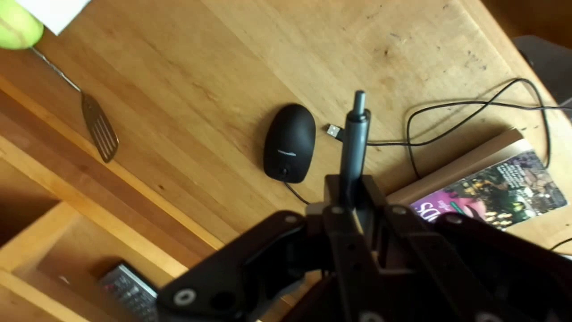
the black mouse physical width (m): 0.058
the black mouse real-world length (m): 0.101
